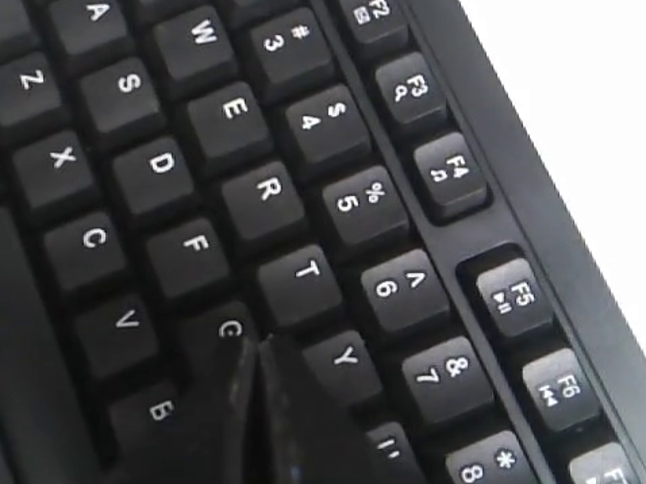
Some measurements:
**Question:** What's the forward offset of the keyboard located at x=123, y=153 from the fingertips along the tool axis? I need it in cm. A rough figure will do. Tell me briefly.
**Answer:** 4 cm.

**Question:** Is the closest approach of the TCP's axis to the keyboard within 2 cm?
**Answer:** No.

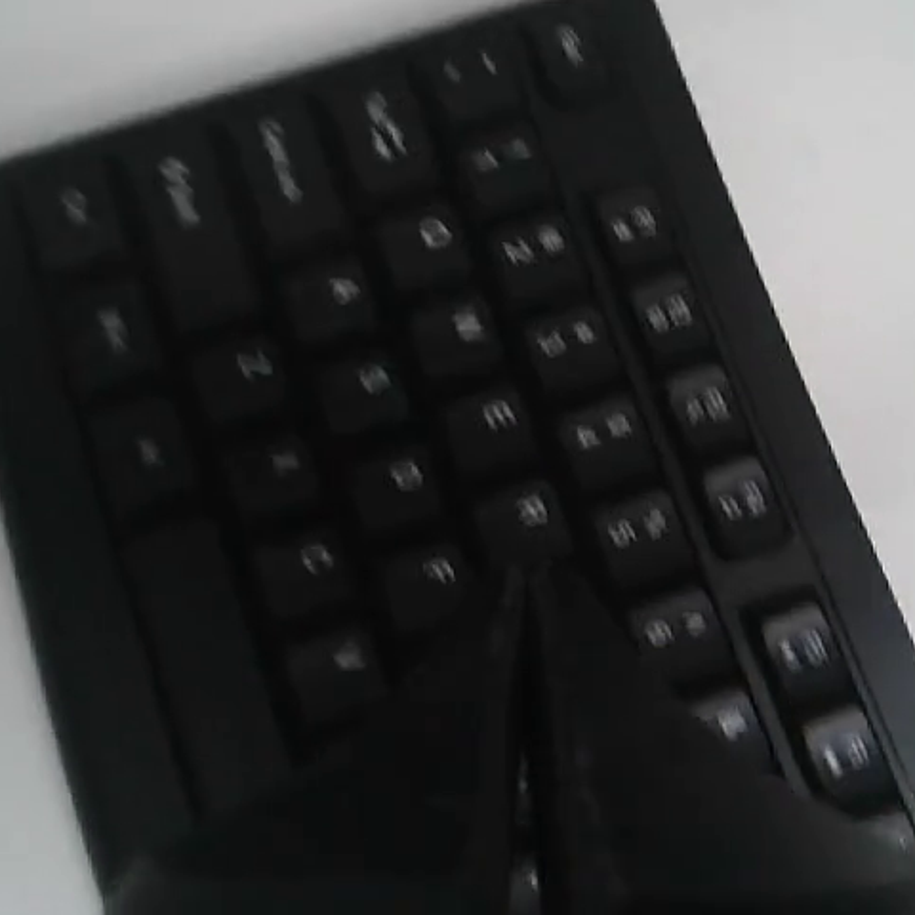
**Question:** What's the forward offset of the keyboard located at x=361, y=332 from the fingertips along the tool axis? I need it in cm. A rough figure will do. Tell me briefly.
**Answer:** 7 cm.

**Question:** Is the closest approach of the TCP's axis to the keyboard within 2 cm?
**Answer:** No.

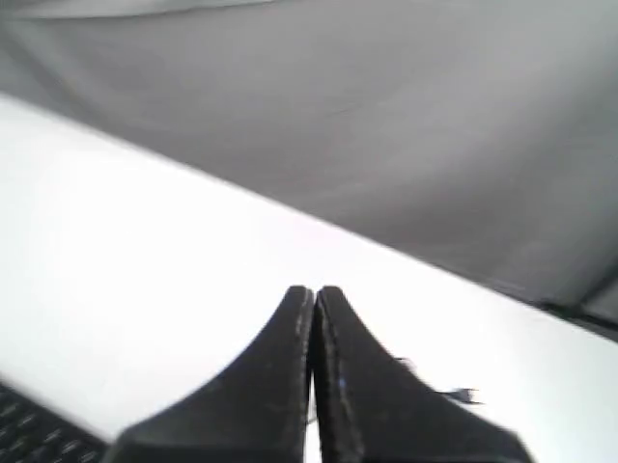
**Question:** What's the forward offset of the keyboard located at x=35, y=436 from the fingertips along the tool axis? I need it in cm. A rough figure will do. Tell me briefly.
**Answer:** 23 cm.

